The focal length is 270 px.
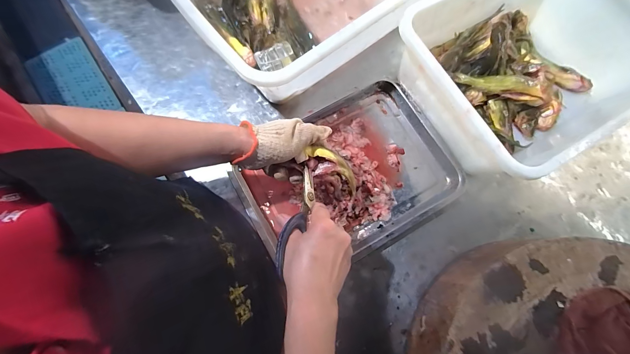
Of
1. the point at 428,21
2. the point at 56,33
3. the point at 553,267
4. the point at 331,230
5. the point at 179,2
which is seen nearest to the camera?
the point at 331,230

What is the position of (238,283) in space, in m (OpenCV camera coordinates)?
(-0.073, 0.102, 0.257)

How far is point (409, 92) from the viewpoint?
479 millimetres

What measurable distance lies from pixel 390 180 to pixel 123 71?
0.535 meters

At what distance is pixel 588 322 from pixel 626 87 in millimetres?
413

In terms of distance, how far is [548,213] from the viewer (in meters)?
0.457

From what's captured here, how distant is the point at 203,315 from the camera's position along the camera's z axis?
19.0cm

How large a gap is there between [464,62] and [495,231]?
0.302 metres

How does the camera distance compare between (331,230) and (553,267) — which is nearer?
(331,230)

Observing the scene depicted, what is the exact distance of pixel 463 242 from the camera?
447 mm

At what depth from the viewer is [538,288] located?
325mm

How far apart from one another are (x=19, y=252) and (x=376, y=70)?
51.9 cm

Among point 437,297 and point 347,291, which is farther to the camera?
point 347,291

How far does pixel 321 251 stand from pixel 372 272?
7.61 inches

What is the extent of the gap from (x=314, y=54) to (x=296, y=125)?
10.7 centimetres

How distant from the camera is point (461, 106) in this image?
366mm

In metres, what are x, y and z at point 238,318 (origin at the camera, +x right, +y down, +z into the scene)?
(-0.066, 0.121, 0.229)

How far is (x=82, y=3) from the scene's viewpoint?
0.528 meters

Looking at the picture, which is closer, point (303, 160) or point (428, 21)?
point (303, 160)

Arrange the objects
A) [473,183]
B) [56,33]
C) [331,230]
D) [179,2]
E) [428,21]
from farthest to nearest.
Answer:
[56,33]
[473,183]
[428,21]
[179,2]
[331,230]

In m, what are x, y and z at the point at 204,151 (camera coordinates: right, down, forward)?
(-0.131, -0.030, 0.315)

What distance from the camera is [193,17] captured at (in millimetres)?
374

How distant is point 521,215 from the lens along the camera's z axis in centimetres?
45.4
